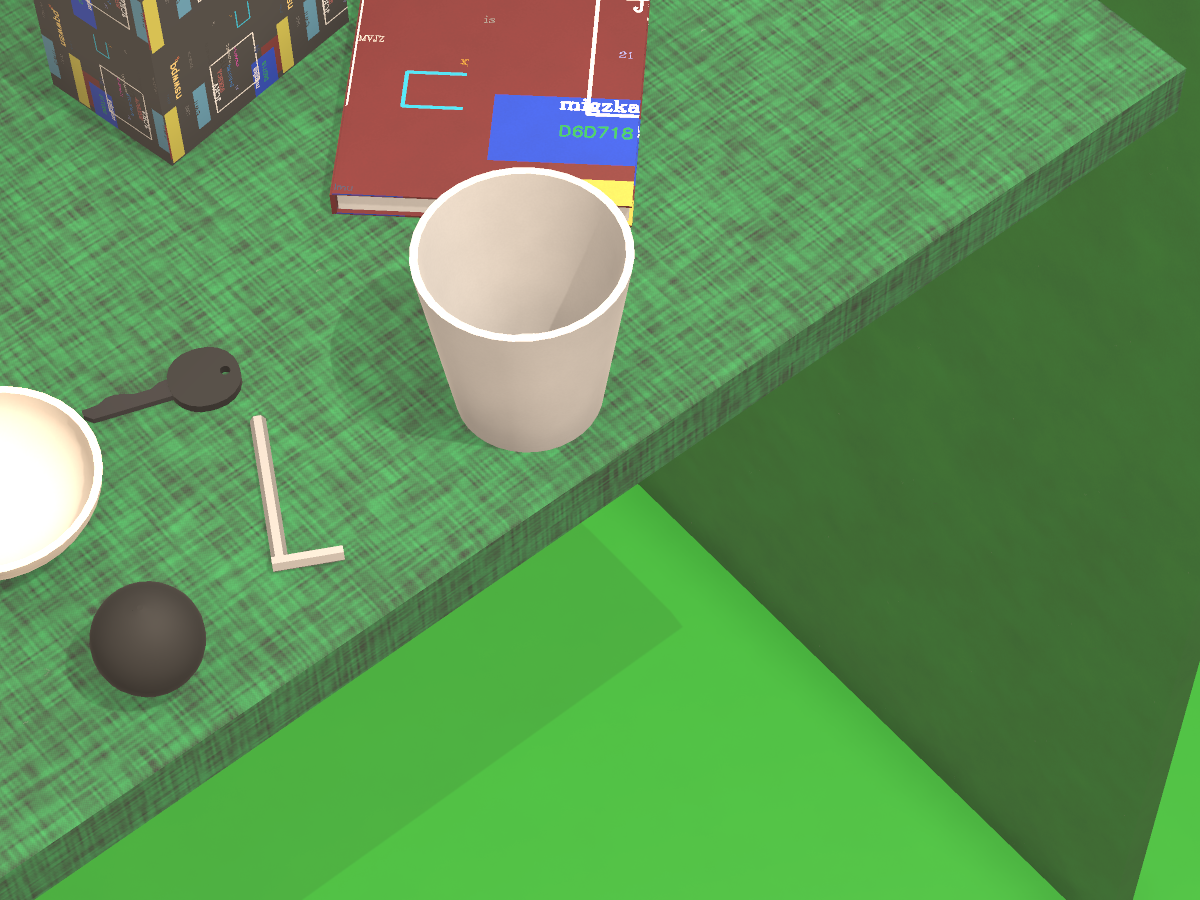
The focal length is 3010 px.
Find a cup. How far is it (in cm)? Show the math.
Pixel: (524, 284)
Endpoints: (480, 437), (541, 168)
Apparent size = √((541 − 480)² + (437 − 168)²) = 276 px
True size ≈ 10.2 cm
Depth = focal length × true size ÷ apparent size = 3010 × 10.2 ÷ 276 = 111.2 cm
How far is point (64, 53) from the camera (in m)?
1.187
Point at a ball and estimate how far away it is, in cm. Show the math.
Pixel: (147, 639)
Endpoints: (107, 598), (188, 679)
Apparent size = √((188 − 107)² + (679 − 598)²) = 115 px
True size ≈ 3.9 cm
Depth = focal length × true size ÷ apparent size = 3010 × 3.9 ÷ 115 = 102.1 cm
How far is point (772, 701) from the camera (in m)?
2.070
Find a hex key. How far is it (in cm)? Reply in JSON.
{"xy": [274, 510], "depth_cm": 108.5}
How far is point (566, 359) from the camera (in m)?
1.049
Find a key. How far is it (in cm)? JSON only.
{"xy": [182, 385], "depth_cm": 112.0}
